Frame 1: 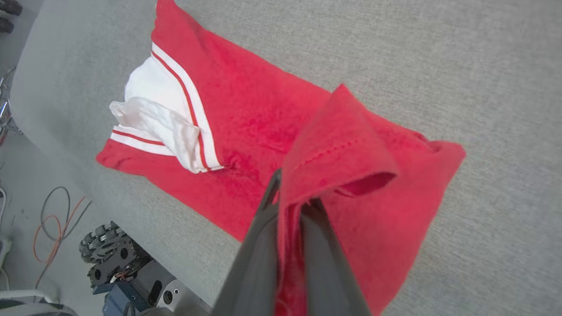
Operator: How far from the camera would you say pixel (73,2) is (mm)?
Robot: About 345 mm
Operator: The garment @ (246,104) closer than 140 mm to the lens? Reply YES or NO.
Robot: NO
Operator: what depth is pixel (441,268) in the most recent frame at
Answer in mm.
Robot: About 149 mm
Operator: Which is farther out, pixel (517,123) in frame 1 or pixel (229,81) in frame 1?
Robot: Pixel (229,81) in frame 1
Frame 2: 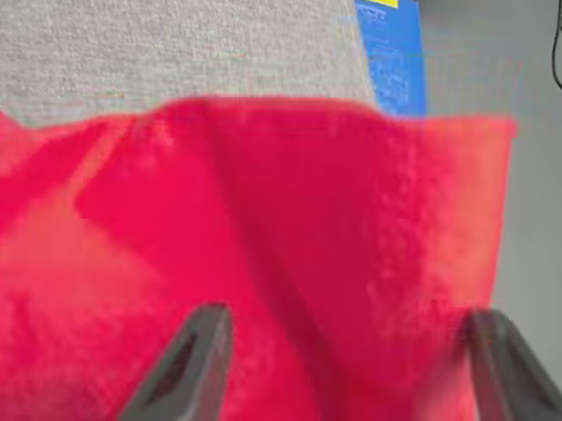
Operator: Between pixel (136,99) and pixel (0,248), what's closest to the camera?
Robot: Pixel (0,248)
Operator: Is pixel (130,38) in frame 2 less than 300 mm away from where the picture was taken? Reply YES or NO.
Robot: YES
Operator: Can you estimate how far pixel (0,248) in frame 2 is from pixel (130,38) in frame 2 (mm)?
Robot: About 85 mm
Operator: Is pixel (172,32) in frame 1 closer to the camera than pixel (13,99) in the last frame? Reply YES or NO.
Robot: NO
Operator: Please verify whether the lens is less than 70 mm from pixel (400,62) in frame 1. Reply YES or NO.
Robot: NO
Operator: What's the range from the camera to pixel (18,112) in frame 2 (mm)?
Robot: About 182 mm
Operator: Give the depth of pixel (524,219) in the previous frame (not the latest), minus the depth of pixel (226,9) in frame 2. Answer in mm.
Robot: -96 mm
